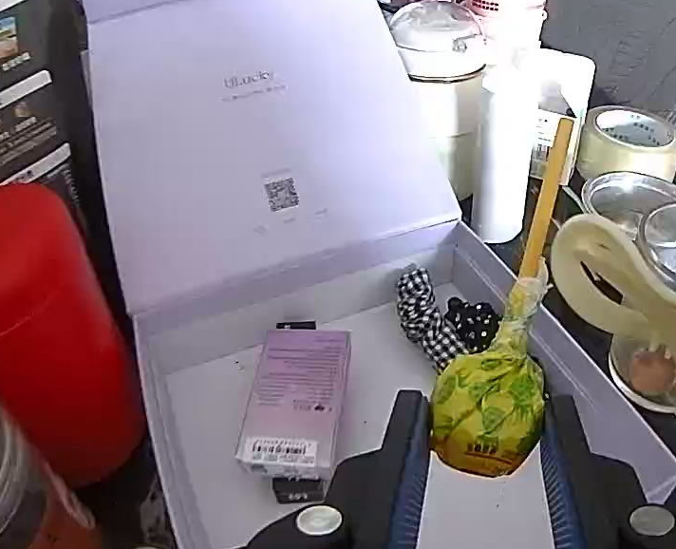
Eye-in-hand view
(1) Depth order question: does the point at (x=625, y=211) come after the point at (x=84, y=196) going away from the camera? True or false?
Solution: True.
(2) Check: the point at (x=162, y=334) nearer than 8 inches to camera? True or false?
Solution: False.
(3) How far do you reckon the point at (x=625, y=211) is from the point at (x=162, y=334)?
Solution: It's about 14.1 inches.
